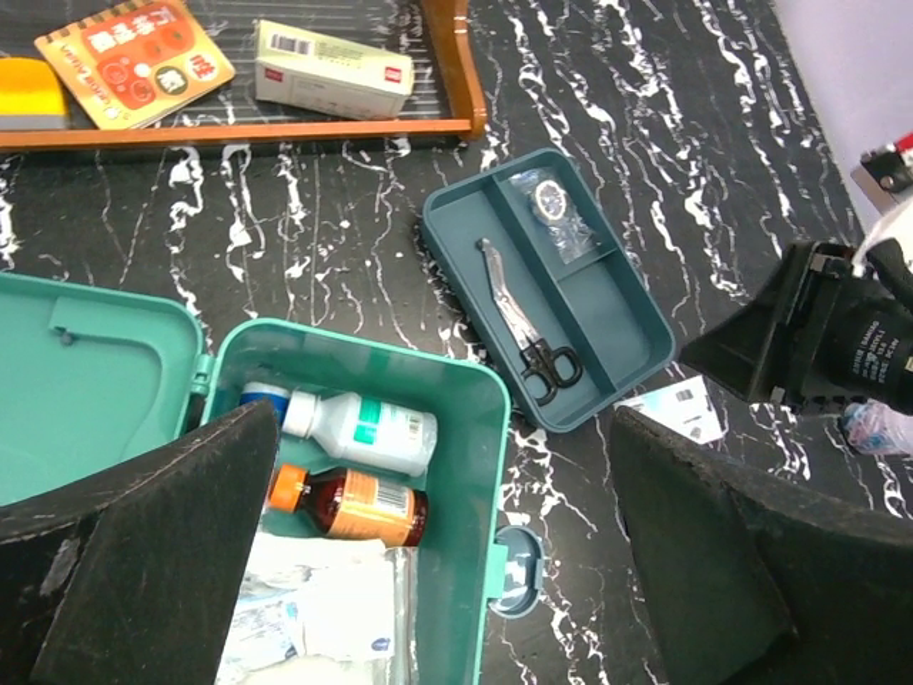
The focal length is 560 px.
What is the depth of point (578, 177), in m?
0.490
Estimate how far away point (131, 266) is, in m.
0.384
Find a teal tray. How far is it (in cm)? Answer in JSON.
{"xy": [591, 303], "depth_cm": 49.6}
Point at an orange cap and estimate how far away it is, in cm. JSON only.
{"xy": [287, 488], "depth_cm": 34.9}
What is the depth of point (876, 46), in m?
0.642
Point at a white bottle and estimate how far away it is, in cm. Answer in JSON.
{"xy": [368, 431], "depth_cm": 36.3}
